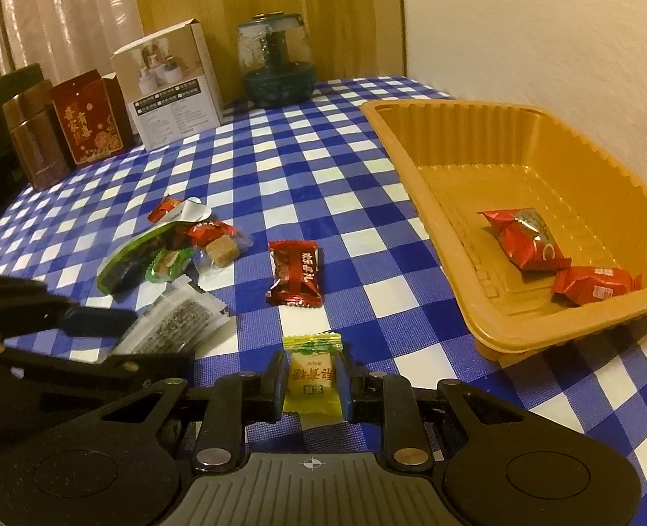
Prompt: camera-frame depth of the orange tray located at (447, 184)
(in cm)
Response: The camera is 28.6 centimeters from the orange tray located at (447, 184).

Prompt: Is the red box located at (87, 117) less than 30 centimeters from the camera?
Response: no

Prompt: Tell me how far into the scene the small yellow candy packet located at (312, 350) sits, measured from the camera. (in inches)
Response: 5.6 inches, roughly.

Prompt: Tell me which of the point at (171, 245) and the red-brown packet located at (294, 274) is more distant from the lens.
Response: The point at (171, 245) is further away.

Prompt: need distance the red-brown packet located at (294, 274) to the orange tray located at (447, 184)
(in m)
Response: About 0.174 meters apart.

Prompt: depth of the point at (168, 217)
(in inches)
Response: Roughly 10.1 inches.

